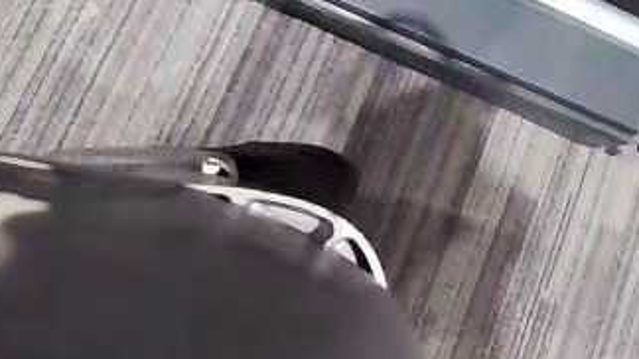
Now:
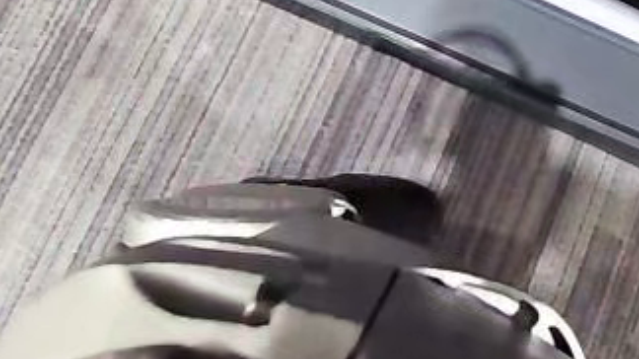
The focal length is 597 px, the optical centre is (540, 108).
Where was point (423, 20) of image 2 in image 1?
out of view
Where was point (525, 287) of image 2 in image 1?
[442, 249]
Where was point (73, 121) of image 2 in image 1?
out of view
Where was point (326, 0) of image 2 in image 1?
out of view
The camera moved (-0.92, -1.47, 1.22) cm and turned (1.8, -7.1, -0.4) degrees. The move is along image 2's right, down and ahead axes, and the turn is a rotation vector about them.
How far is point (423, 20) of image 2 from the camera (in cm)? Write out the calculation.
Same point in image 1: out of view, so can't triangulate
Depth: about 43.0 cm
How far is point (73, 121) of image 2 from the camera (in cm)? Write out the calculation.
Same point in image 1: out of view, so can't triangulate
Depth: about 50.9 cm
